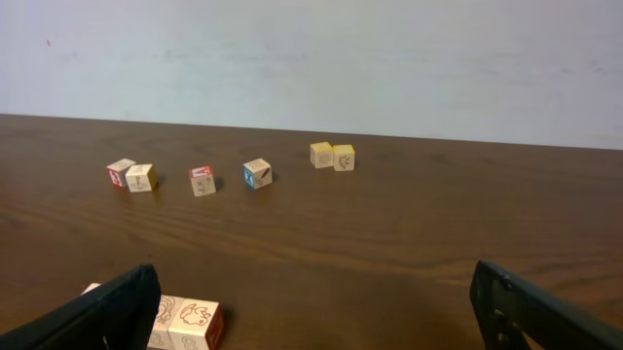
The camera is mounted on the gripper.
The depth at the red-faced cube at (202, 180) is 42.4 centimetres.
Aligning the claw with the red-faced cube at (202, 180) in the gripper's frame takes 14.4 centimetres to the left and 11.3 centimetres down.
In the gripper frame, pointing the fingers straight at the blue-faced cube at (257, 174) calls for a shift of 7.2 centimetres to the left and 10.9 centimetres down.
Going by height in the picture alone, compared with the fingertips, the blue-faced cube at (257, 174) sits higher.
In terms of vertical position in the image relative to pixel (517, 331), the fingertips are further up.
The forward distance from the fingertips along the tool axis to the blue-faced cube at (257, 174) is 32.1 centimetres.
